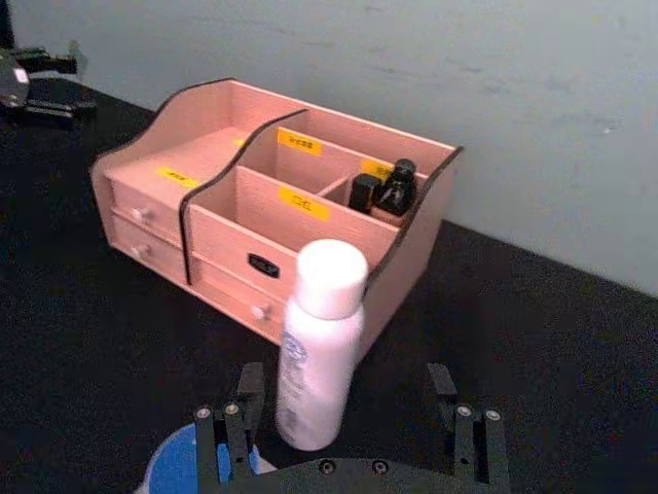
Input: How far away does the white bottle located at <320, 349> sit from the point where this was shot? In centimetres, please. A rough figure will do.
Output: It's about 21 cm away.
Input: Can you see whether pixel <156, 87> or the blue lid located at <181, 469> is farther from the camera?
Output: That would be pixel <156, 87>.
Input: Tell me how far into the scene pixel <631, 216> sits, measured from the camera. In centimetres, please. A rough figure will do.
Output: Pixel <631, 216> sits about 43 cm away.
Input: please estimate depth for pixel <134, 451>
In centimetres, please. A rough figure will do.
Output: About 26 cm.
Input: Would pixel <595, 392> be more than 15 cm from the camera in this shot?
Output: yes
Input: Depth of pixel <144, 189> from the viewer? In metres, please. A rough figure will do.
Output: It's roughly 0.35 m from the lens.
